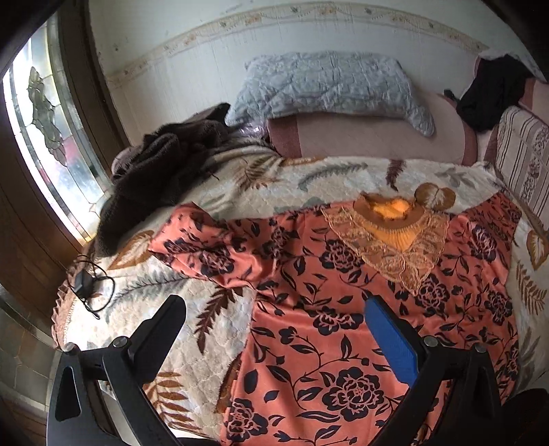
(1) depth from camera for the spot at (259, 223)
I need it in millimetres. No need to be exact. Just the number.
Solution: 414
(2) Camera-wise, the spot at (124, 216) or the spot at (187, 114), which is closer?
Solution: spot at (124, 216)
(3) What is the depth value of the spot at (322, 91), in millimetres? No need to be exact. Just the number.
Solution: 458
(4) Tell me the distance between the camera and the spot at (185, 234). I need it in millimetres. No need to be exact. Just the number.
Solution: 320
